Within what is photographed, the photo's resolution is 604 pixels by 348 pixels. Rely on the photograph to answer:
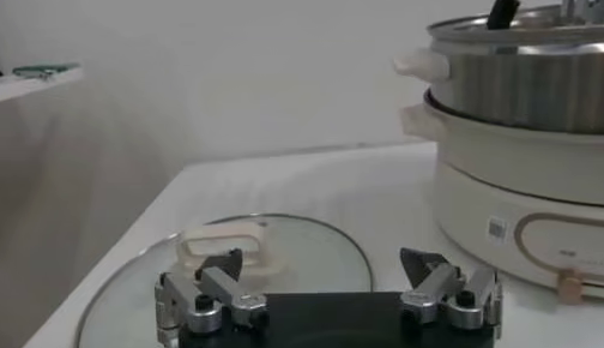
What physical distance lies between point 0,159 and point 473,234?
2.929 ft

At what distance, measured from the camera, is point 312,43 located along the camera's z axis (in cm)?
67.1

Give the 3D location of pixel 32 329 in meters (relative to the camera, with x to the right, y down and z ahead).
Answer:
(-0.670, 0.386, 0.981)

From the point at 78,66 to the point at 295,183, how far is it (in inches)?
15.04

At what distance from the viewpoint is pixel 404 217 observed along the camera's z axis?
1.608ft

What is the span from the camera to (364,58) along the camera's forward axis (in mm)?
673

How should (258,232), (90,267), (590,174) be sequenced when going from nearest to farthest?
(590,174)
(258,232)
(90,267)

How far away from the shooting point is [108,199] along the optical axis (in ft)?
2.684

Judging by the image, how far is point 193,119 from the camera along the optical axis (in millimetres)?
739

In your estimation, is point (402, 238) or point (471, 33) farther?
point (402, 238)

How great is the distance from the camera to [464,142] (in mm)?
350

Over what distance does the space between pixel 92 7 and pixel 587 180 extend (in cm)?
75.1

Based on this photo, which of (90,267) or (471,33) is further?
(90,267)

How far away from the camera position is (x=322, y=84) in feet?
2.286

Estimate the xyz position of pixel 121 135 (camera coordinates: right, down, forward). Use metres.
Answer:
(-0.351, -0.076, 0.761)

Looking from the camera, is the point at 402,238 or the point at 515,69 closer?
the point at 515,69

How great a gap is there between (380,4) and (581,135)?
44.9 centimetres

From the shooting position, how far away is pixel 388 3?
2.084 feet

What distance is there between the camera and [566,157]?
0.285 meters

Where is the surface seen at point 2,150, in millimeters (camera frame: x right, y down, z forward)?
(-608, -47, 790)

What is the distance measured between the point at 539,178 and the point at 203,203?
44.7 centimetres

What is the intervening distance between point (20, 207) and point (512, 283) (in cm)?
92.9

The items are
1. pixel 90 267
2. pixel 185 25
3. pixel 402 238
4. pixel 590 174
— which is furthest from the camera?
pixel 90 267
